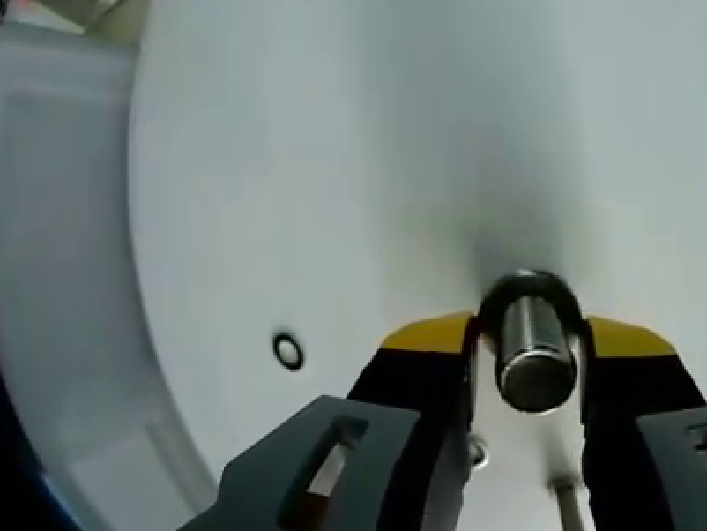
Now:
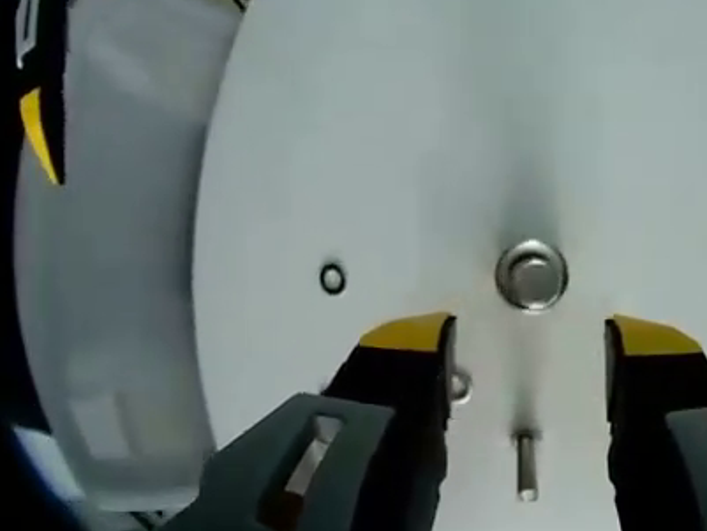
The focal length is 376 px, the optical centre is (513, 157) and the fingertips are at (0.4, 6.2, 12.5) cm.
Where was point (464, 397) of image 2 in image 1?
[482, 461]
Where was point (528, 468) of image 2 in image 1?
[572, 519]
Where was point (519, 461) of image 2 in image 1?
[561, 512]
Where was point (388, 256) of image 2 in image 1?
[346, 314]
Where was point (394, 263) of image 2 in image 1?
[354, 321]
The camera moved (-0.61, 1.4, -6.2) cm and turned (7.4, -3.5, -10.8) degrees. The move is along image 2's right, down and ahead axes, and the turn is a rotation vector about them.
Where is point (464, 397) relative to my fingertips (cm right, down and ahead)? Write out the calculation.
In image 1: (482, 461)
Lens distortion: too large to triangulate
Depth ~ 17.2 cm
Right of the camera ~ -2.7 cm
Down from the camera ~ 13.0 cm
Offset = (right, down, depth) - fingertips = (-2.7, 13.0, 17.2) - (0.4, 6.2, 12.5) = (-3.1, 6.8, 4.7) cm
Between the fingers? no
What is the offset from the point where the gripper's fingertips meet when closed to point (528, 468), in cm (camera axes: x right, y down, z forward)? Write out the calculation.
In image 1: (572, 519)
Lens distortion: too large to triangulate
Depth ~ 13.1 cm
Right of the camera ~ 0.7 cm
Down from the camera ~ 14.6 cm
Offset = (right, down, depth) - fingertips = (0.7, 14.6, 13.1) - (0.4, 6.2, 12.5) = (0.3, 8.4, 0.6) cm
Between the fingers? no
